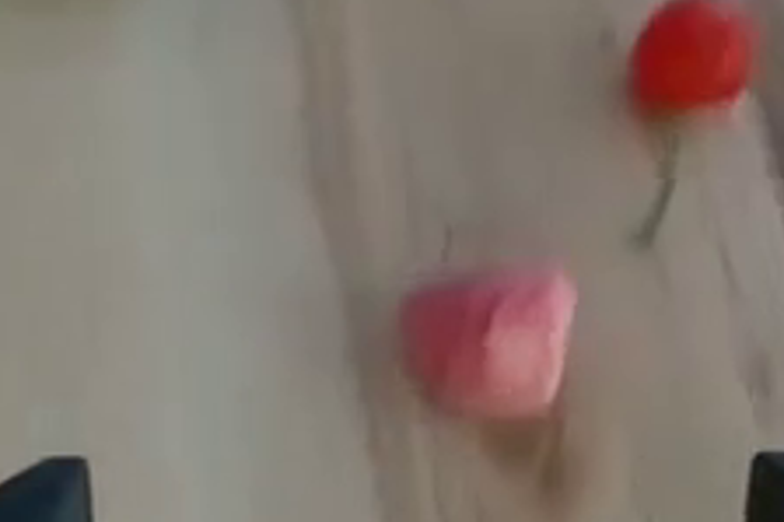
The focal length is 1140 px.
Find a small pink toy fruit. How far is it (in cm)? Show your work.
Position in the image: (488, 320)
Endpoints: (404, 343), (565, 343)
Span in the image = 565 - 404 = 161 px
Actual span ≈ 2.9 cm
Depth = focal length × actual span / span in the image = 1140 × 2.9 / 161 = 20.5 cm
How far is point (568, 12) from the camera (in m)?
0.249
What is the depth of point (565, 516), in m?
0.206
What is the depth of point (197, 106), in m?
0.229
